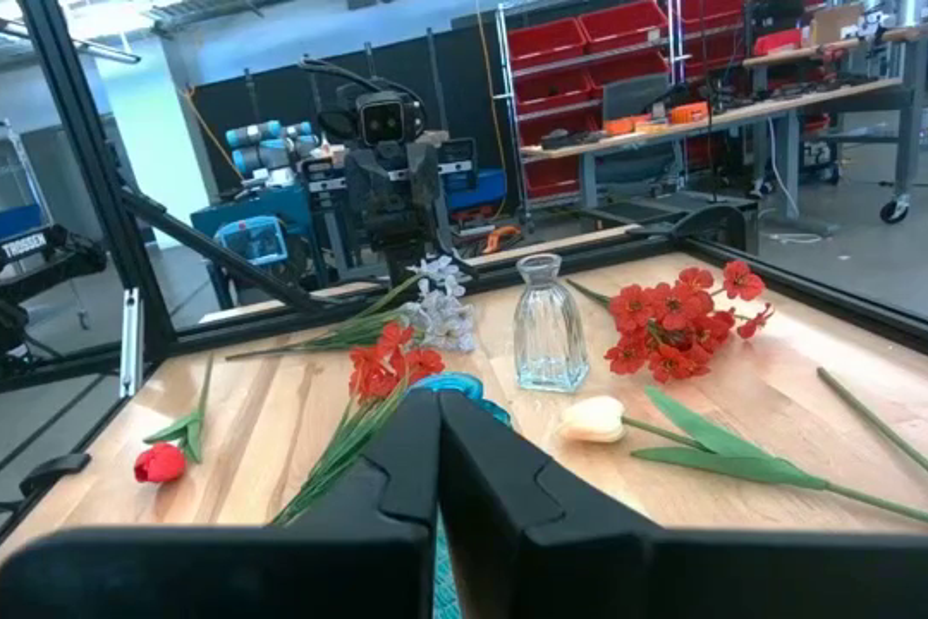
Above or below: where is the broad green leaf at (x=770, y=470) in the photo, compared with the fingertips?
Below.
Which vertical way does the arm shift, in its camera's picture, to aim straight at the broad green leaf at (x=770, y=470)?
Down.
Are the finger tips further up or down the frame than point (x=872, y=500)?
Up.
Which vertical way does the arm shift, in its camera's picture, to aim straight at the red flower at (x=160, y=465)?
Down.
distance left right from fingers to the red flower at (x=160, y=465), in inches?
Left: 7.8 inches.
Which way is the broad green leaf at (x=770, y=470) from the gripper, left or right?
Right.
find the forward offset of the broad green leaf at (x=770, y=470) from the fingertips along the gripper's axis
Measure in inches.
Around 6.9 inches.
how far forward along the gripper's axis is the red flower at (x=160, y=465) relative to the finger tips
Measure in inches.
Around 11.4 inches.
